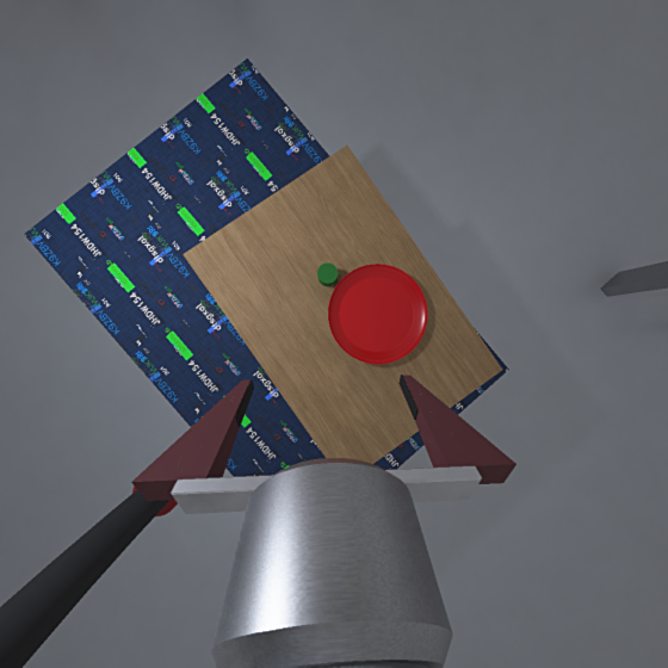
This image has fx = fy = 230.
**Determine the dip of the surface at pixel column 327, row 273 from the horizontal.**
1°.

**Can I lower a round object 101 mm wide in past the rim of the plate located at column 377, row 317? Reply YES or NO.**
YES.

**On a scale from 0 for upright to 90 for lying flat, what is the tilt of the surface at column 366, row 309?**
90°.

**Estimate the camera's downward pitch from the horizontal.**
88°.

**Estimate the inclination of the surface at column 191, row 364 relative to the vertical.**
90°.

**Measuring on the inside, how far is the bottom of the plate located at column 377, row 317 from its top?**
15 mm.

